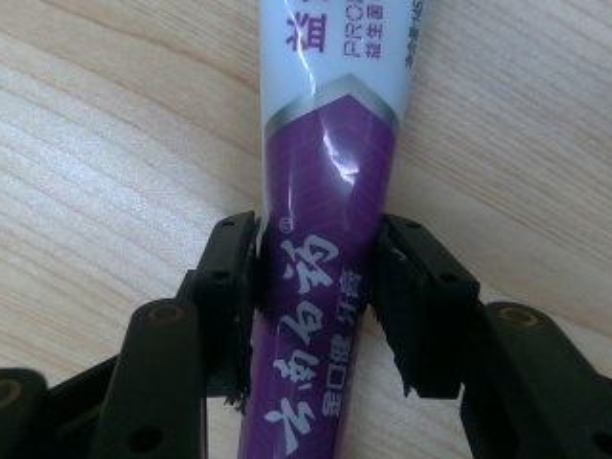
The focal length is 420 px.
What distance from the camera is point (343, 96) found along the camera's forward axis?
8.7 cm

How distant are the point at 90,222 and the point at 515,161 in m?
0.119

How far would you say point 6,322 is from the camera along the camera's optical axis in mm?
121

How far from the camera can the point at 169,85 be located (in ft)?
0.349

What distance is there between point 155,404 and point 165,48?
89mm

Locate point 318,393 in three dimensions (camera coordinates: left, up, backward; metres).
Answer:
(-0.003, -0.038, -0.097)

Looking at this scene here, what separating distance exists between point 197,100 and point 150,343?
0.227 feet

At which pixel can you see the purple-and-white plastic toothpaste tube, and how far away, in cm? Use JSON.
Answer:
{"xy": [326, 182], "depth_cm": 8.9}

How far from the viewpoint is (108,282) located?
4.69 inches

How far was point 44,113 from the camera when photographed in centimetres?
10.7

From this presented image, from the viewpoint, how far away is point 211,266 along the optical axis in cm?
7.4

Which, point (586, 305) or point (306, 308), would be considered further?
point (586, 305)

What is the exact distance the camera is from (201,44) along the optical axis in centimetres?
10.5

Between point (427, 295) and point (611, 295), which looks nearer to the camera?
point (427, 295)

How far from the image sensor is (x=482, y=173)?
0.116 metres

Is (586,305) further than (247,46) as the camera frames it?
Yes

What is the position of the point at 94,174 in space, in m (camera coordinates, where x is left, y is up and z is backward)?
(0.059, 0.015, -0.111)

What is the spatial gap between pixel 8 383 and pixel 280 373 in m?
0.056
